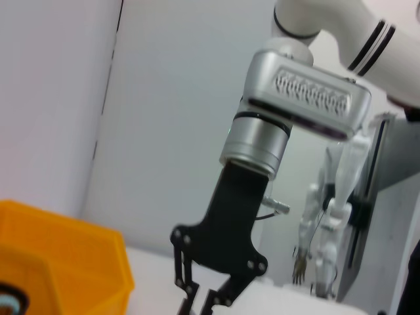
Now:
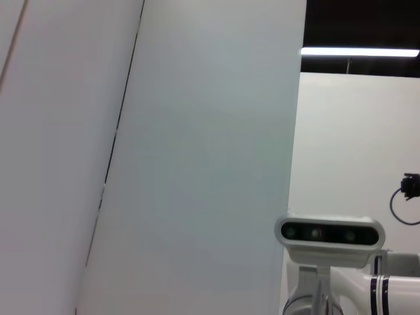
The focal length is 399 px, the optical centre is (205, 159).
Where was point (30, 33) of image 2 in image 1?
out of view
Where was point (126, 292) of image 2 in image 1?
[142, 129]
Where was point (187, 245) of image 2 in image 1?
[199, 89]
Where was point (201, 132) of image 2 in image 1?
out of view
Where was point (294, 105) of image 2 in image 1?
out of view
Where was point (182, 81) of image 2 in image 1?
out of view
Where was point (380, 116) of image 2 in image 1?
out of view
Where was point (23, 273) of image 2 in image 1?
[46, 100]
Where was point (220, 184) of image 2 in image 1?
[235, 30]
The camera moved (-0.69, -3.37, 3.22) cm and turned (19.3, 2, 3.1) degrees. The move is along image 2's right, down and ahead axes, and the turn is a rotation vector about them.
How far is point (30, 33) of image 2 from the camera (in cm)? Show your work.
In image 1: out of view, so can't triangulate
Estimated depth ≈ 55.0 cm
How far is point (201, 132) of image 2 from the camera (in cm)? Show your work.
In image 1: out of view, so can't triangulate
Estimated depth ≈ 88.8 cm
